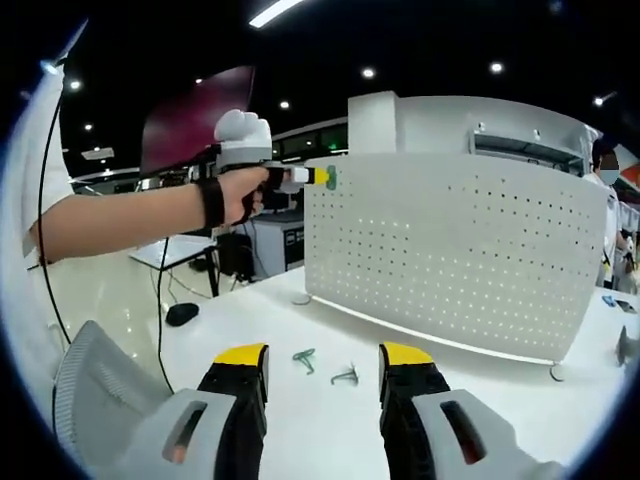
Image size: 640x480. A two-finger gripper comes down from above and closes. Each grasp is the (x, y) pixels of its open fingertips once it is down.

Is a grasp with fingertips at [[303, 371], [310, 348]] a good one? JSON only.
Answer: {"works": true}

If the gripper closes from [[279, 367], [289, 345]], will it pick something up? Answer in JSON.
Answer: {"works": false, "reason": "misses"}

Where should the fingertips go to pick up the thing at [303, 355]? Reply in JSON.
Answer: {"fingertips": [[301, 368], [306, 348]]}

